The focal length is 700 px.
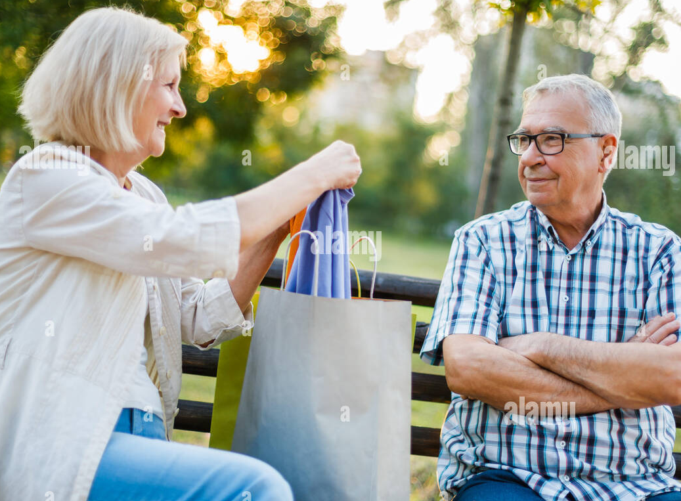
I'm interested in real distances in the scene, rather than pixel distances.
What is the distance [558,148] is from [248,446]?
58.1 inches

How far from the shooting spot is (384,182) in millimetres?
37850

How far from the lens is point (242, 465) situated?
1.66m

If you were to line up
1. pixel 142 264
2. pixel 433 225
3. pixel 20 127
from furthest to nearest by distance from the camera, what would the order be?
pixel 433 225, pixel 20 127, pixel 142 264

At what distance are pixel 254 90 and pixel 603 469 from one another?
852 cm

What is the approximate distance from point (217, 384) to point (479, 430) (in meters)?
0.87

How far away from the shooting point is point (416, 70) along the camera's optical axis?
20.1 m

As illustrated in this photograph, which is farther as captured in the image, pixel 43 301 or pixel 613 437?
pixel 613 437

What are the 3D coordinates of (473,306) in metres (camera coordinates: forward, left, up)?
(2.31, -0.44, -0.19)

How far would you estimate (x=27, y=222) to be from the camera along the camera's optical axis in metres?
1.70

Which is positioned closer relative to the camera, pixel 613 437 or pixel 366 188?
pixel 613 437

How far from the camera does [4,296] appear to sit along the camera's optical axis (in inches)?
69.1

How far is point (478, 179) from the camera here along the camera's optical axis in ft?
91.2

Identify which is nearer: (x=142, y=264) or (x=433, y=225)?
(x=142, y=264)

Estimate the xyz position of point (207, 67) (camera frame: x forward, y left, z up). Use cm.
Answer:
(864, 164, 225)

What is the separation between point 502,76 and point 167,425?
289 cm

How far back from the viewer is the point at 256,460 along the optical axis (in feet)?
5.52

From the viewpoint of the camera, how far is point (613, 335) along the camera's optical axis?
232 centimetres

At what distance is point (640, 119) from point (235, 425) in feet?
60.7

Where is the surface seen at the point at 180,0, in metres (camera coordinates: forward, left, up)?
(7.62, 1.72, 2.70)

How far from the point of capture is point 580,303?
7.72ft

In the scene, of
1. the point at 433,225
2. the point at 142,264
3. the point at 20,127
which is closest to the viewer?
the point at 142,264

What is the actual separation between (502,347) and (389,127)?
1530 inches
